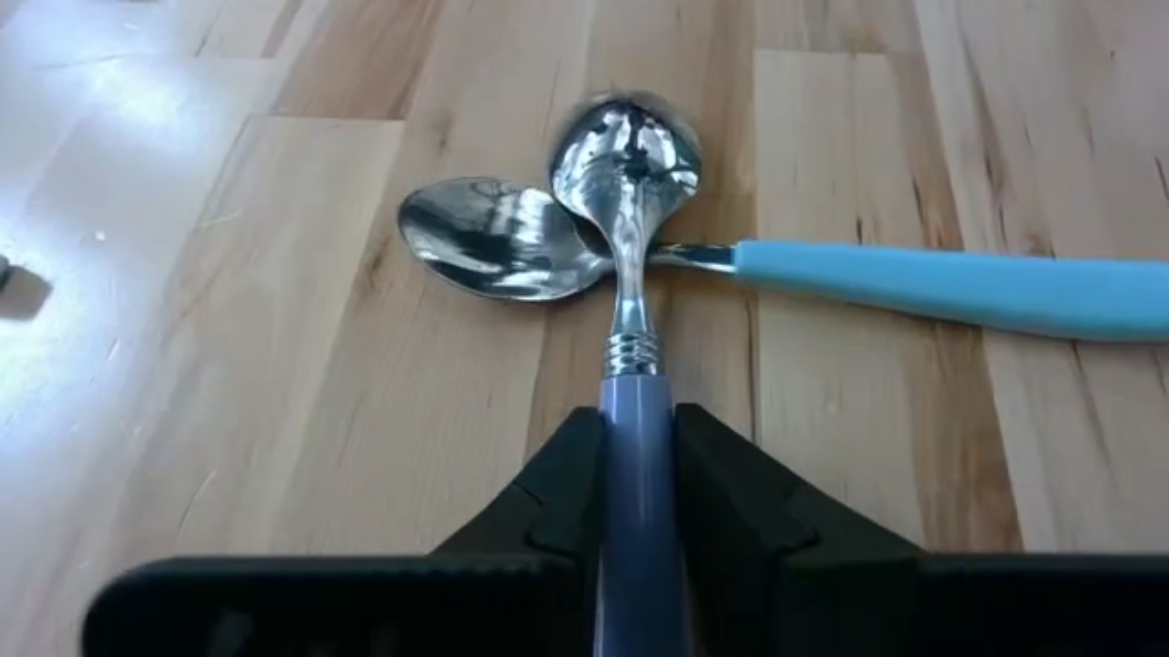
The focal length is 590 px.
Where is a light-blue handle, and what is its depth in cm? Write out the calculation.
Location: (1082, 300)
Edges: (950, 319), (954, 251)
Size in the image = √((954 − 950)² + (319 − 251)²) = 68 px
True size ≈ 1.2 cm
Distance = focal length × true size ÷ size in the image = 590 × 1.2 ÷ 68 = 10.4 cm
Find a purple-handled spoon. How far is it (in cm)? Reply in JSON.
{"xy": [627, 161], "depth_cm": 11.1}
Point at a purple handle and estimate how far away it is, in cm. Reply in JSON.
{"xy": [643, 628], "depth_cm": 8.2}
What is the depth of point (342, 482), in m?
0.098
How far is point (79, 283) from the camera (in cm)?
11.6
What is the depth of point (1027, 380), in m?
0.098
